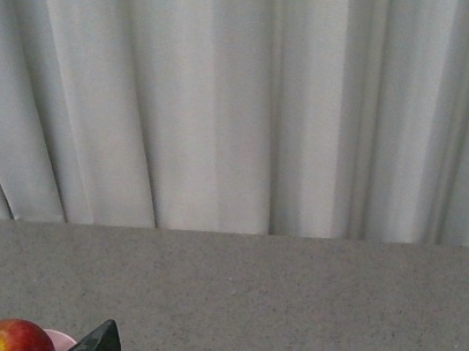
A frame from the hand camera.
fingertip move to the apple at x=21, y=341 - 8.1 in left, 7.8 in down and 7.9 in forward.
